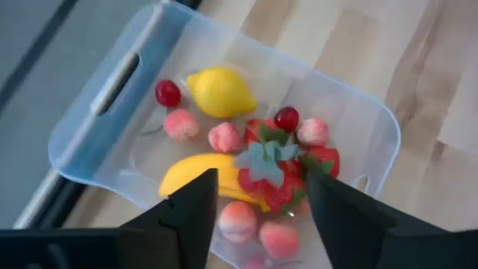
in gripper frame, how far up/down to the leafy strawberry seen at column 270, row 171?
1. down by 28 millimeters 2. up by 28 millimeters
1.
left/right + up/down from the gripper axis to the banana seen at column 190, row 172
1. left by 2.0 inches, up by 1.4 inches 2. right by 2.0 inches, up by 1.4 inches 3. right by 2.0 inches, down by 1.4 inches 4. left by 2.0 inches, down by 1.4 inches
4.
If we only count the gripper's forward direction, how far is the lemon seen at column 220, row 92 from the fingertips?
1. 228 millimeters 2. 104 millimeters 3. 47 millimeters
2.
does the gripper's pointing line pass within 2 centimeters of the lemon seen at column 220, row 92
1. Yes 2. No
2.
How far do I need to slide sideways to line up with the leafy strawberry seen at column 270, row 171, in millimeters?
Right by 11 millimeters
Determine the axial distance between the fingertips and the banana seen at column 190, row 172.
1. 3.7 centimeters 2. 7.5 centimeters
2.
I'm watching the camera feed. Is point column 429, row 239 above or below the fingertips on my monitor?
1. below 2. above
1.
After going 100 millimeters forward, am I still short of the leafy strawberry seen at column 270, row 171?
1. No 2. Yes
1.
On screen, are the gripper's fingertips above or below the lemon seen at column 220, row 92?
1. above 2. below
2.
